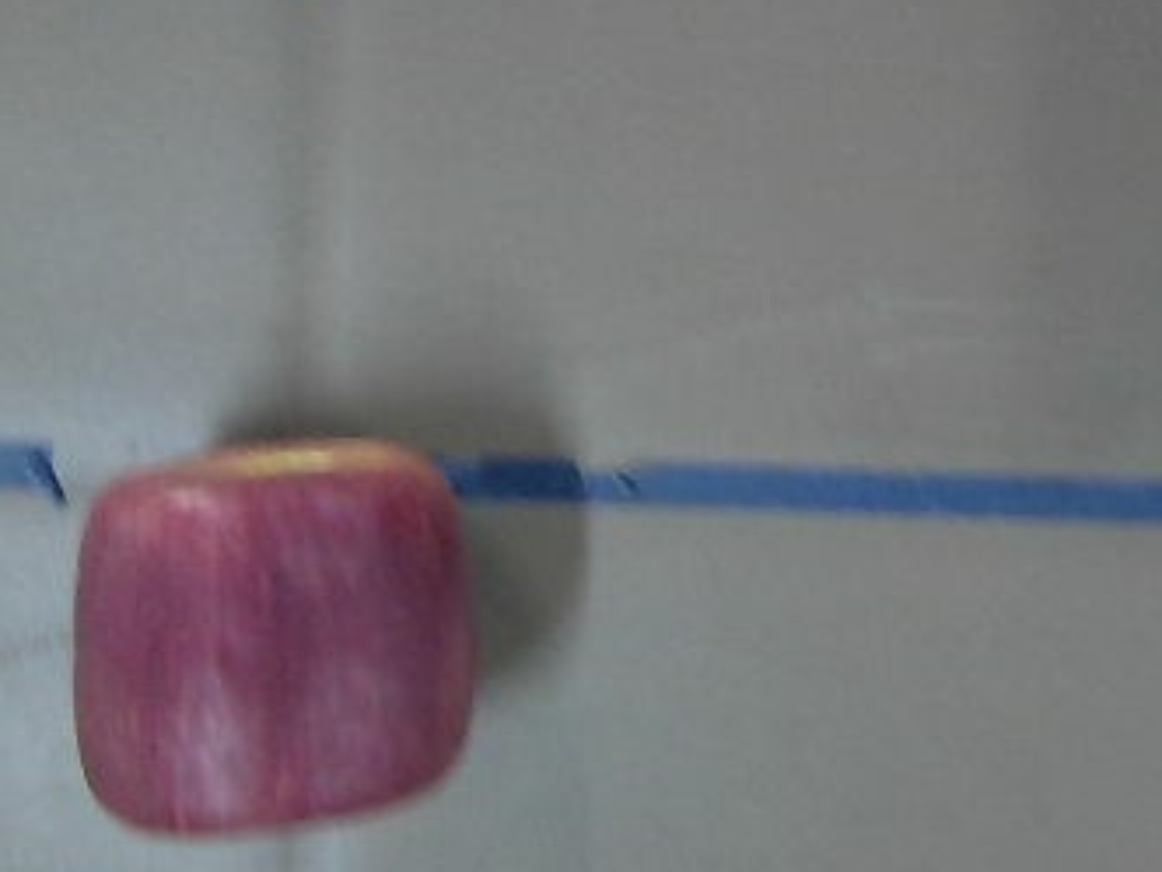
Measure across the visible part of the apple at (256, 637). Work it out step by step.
Physical size: about 7.2 cm
Edges: (74, 651), (472, 621)
Size in the image = sqrt((472 - 74)^2 + (651 - 621)^2) = 399 px
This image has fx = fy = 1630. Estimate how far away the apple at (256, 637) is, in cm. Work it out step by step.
Depth = focal length * physical size / size in the image = 1630 * 7.2 / 399 = 29.4 cm
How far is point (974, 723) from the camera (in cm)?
36.2
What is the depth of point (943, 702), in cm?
36.1
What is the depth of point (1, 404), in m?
0.343
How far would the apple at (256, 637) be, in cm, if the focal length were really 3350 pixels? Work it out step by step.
Depth = focal length * physical size / size in the image = 3350 * 7.2 / 399 = 60.5 cm
